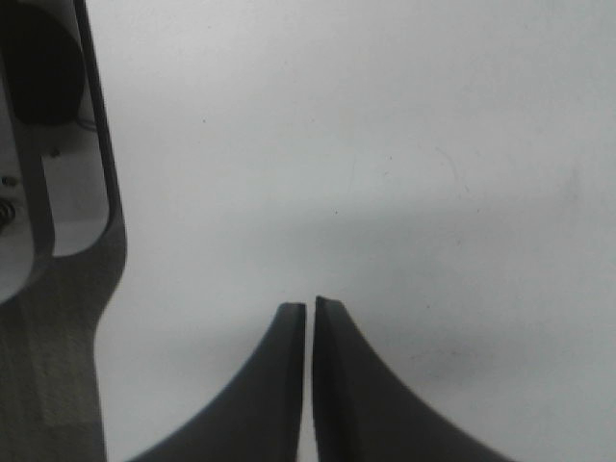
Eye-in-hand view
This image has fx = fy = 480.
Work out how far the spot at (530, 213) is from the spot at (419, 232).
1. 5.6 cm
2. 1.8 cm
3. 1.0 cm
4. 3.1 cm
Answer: 1
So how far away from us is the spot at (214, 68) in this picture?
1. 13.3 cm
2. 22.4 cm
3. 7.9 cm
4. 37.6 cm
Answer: 2
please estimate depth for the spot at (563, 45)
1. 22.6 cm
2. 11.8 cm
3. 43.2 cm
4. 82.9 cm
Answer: 1
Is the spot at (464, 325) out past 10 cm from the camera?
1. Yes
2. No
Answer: 1
